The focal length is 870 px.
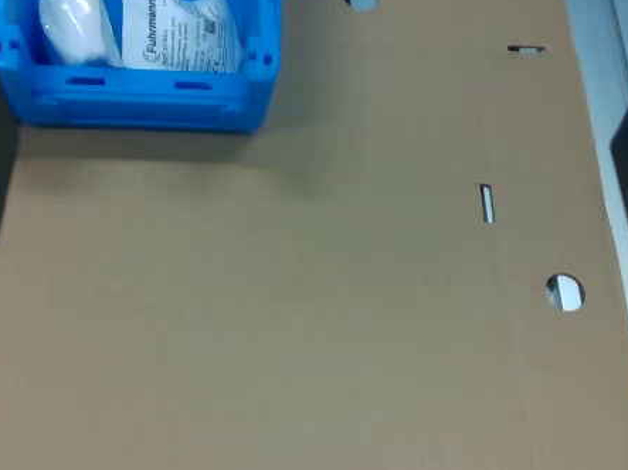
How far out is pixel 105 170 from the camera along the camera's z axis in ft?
1.759

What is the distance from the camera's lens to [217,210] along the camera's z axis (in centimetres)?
53.7

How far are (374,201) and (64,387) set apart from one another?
22.0 cm

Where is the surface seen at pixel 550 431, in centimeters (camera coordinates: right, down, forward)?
(13.7, 11.4, 51.4)

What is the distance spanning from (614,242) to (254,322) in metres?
0.241

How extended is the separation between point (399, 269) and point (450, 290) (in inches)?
1.33

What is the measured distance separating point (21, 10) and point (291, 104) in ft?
0.594

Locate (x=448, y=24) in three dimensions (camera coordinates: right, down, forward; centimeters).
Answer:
(9.5, -15.0, 62.7)

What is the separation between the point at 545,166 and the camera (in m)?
0.590

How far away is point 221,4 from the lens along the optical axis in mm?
551

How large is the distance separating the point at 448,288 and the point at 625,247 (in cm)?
12.4

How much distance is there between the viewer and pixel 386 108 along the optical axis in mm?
590

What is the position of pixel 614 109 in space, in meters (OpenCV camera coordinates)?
(0.208, -0.087, 0.620)

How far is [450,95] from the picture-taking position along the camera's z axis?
1.975ft

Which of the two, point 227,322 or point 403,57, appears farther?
point 403,57

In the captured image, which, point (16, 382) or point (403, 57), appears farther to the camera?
point (403, 57)

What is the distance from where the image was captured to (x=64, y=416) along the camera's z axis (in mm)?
471

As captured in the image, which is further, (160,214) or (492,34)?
(492,34)

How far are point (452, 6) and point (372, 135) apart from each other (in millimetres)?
128

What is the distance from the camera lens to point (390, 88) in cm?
59.7

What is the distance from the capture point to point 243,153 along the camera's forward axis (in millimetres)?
557
